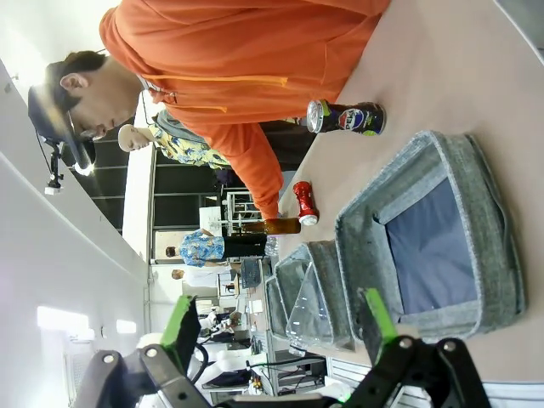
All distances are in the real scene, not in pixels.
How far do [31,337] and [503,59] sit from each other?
10.123ft

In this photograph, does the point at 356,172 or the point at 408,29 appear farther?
the point at 356,172

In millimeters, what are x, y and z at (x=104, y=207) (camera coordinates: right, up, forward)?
(-2924, 62, 4777)

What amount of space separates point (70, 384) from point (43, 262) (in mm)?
1221

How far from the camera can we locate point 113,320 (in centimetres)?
364.7

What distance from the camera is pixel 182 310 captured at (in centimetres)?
12.1

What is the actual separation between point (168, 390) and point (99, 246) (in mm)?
4250

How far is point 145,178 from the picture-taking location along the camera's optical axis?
5.441 m

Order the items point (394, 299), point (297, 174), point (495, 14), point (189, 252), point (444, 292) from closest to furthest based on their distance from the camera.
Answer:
point (495, 14) < point (444, 292) < point (394, 299) < point (297, 174) < point (189, 252)

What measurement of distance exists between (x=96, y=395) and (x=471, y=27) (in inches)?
18.03

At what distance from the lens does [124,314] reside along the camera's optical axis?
13.345 ft

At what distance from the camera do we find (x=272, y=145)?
1.705 m

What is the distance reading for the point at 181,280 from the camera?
516.1 cm

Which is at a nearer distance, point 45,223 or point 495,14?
point 495,14

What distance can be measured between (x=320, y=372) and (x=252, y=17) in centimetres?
259.0

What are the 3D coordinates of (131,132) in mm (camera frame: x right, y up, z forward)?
(-829, 463, 1619)

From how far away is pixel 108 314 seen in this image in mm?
3527

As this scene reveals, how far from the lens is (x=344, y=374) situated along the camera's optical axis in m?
0.971

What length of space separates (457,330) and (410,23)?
448 mm

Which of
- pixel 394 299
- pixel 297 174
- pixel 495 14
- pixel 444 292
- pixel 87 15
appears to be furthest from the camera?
pixel 87 15

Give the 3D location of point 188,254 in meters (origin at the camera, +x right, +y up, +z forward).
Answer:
(-1.300, -0.660, 4.532)

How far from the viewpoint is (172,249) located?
542.1 centimetres

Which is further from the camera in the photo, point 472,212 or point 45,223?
point 45,223
